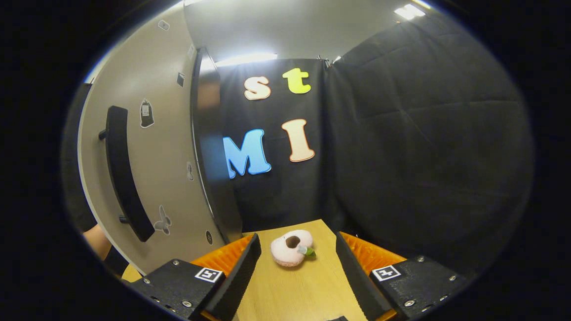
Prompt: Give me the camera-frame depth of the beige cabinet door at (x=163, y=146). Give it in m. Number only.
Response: 0.229

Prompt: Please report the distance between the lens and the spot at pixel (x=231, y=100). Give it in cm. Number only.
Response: 97.1

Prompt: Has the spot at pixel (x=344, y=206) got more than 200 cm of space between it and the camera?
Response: nope

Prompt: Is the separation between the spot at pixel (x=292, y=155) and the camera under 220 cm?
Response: yep

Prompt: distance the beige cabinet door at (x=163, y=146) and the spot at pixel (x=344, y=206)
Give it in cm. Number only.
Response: 95.9

